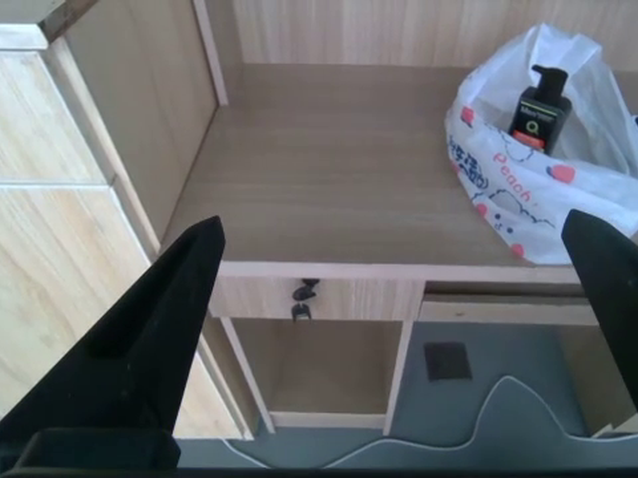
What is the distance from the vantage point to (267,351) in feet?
2.771

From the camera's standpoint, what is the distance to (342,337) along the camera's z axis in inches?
39.05

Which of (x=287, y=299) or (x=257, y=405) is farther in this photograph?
(x=257, y=405)

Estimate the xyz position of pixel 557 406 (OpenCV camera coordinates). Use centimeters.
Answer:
(55.9, 39.5, 98.1)

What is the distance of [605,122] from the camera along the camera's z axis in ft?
1.753

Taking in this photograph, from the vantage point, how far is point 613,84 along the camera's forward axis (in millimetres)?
528

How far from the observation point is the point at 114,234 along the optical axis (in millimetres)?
460

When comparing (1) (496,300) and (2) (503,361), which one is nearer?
(1) (496,300)

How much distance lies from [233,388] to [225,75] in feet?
1.688

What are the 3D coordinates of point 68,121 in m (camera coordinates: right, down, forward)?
(-0.199, -0.093, 0.364)

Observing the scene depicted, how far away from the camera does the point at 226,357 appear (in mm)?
720

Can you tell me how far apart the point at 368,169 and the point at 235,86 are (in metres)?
0.279

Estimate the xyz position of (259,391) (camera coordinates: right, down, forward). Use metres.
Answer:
(-0.107, 0.278, 0.802)

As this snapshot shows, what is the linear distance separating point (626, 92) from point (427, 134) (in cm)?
36.2

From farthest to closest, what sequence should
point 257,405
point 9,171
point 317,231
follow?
point 257,405, point 317,231, point 9,171

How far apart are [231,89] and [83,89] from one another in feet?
1.158

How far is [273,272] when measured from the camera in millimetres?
486

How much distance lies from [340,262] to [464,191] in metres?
0.193

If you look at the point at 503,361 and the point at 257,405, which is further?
the point at 503,361

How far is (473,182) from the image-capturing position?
0.512m

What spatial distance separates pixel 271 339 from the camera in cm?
88.3

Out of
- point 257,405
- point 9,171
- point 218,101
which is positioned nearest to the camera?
point 9,171

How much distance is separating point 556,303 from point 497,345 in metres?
0.600
